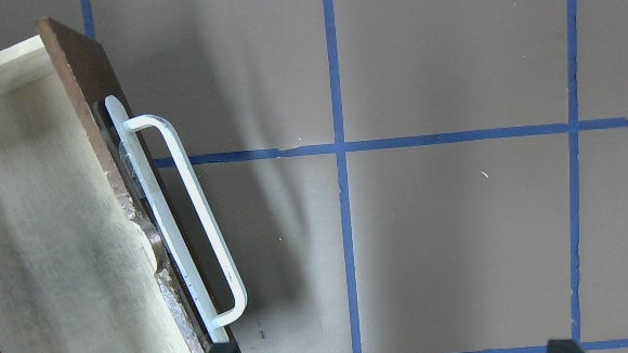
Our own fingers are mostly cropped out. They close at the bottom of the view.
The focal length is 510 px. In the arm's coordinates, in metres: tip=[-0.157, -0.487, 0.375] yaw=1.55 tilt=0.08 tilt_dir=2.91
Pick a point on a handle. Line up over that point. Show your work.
Handle: pixel (128, 127)
Spot straight below the gripper: (369, 220)
Error right in the image ≈ -0.175 m
Error up in the image ≈ 0.087 m
Image right, in the arm's axes = (cos(yaw), sin(yaw)) = (cos(1.55), sin(1.55)) = (0.021, 1.000)
Image up, in the arm's axes = (-sin(yaw), cos(yaw)) = (-1.000, 0.021)
Move = error right × image right + error up × image up = -0.175 × (0.021, 1.000) + 0.087 × (-1.000, 0.021) = (-0.091, -0.173) m
Target = tip + move = (-0.157, -0.487) + (-0.091, -0.173) = (-0.248, -0.660) m
Distance to move = √((-0.091)² + (-0.173)²) = 0.195 m
Lined up to begin with (within 0.02 m)? 0.195 ≥ 0.02, so no
